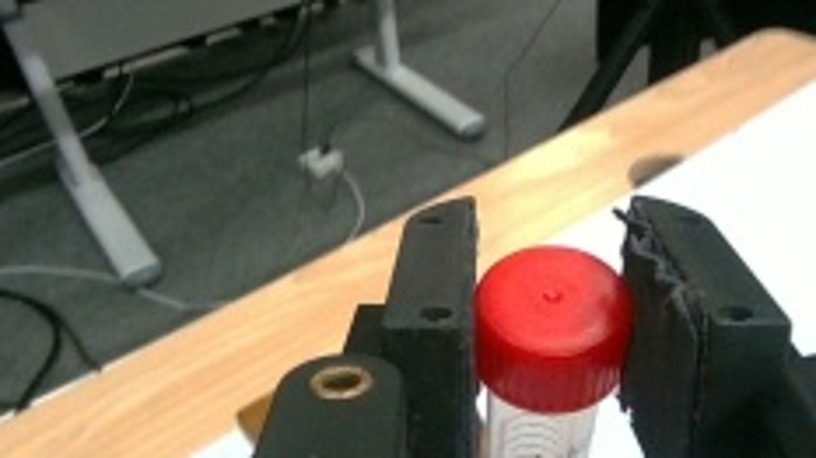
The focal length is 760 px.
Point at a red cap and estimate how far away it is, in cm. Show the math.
Location: (555, 316)
Edge pixels: (553, 249), (553, 410)
Size in the image = 410 − 249 = 161 px
Real size ≈ 2.0 cm
Distance from the camera = focal length × real size / size in the image = 760 × 2.0 / 161 = 9.4 cm
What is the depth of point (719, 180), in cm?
45.9
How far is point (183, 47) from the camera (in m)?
2.08
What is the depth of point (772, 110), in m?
0.52
